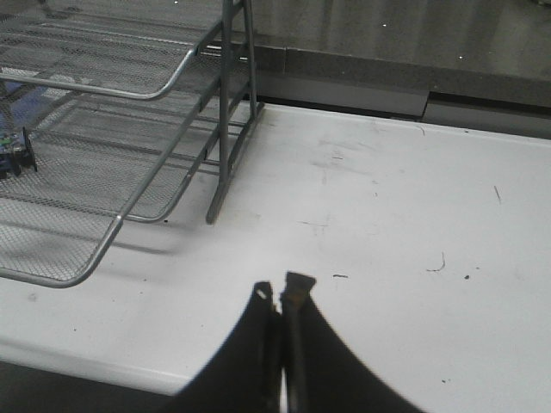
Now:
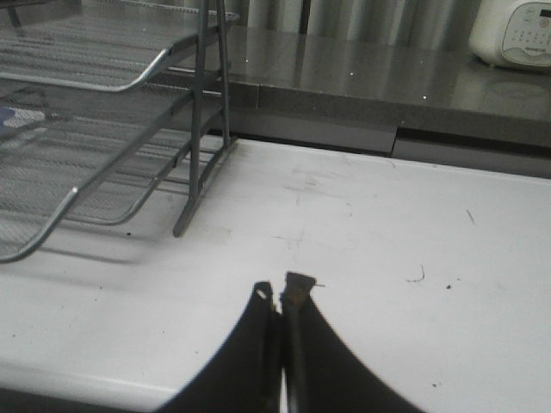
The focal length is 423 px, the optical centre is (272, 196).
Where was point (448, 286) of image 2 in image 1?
[467, 277]
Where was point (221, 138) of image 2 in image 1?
[249, 107]
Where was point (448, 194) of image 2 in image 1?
[478, 167]
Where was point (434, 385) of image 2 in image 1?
[443, 381]
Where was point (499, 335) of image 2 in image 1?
[510, 330]
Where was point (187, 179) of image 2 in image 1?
[217, 161]
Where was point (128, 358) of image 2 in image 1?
[173, 352]
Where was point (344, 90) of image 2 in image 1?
[376, 52]
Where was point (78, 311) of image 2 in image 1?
[127, 305]
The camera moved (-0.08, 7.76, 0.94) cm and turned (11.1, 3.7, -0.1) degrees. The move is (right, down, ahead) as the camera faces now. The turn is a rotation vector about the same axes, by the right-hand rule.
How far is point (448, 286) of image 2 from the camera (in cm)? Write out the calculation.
Match in image 1: (467, 277)
Lens distortion: small
Without the rotation = (467, 277) rotated by (-11.1, -3.7, 0.1) degrees = (445, 363)
Disparity in y = 363 - 286 = 77 px
Pixels from centre = 363 - 196 = 167 px
Depth = (focal length * move down - pixels from centre * move ahead) / disparity = (423 * 7.76 - 167 * 0.94) / 77 = (3282.48 - 156.98) / 77 = 3125.5 / 77 = 40.6 cm
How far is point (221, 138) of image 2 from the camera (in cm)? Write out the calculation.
Match in image 1: (249, 107)
Lens distortion: small
Without the rotation = (249, 107) rotated by (-11.1, -3.7, 0.1) degrees = (222, 190)
Disparity in y = 190 - 138 = 52 px
Pixels from centre = 190 - 196 = -6 px
Depth = (focal length * move down - pixels from centre * move ahead) / disparity = (423 * 7.76 - (-6) * 0.94) / 52 = (3282.48 - (-5.64)) / 52 = 3288.12 / 52 = 63.2 cm
